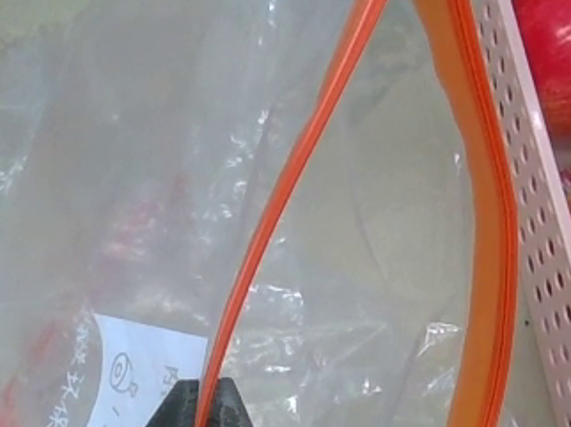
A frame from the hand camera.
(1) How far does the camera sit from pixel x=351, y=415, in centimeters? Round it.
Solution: Somewhere near 33 centimeters.
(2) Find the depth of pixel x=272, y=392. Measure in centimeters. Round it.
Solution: Somewhere near 34 centimeters.
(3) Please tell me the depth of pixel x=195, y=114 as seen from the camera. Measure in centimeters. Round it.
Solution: About 39 centimeters from the camera.
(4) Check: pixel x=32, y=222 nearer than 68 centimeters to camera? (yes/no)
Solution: yes
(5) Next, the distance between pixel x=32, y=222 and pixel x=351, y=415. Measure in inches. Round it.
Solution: Just about 8 inches.
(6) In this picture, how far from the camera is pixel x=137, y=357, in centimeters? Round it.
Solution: It's about 34 centimeters away.
